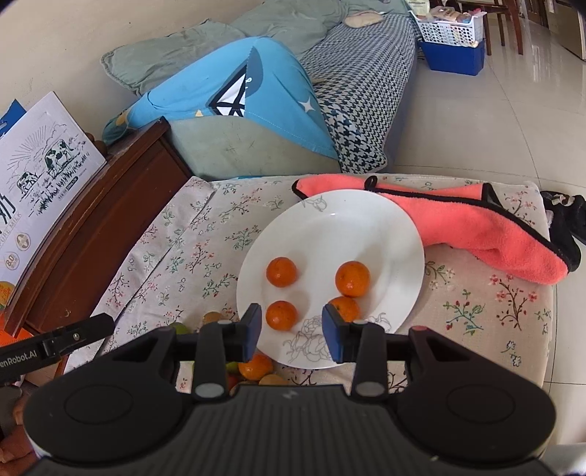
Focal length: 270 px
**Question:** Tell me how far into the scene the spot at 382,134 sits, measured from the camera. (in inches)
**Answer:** around 26.3 inches

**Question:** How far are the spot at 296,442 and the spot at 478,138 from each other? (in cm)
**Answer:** around 109.7 centimeters

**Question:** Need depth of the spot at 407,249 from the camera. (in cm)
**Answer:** around 24.3 centimeters

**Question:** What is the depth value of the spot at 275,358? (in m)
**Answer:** around 0.242 meters

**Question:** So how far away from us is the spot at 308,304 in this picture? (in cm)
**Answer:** around 27.1 centimeters

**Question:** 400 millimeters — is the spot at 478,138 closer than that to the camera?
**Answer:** nope

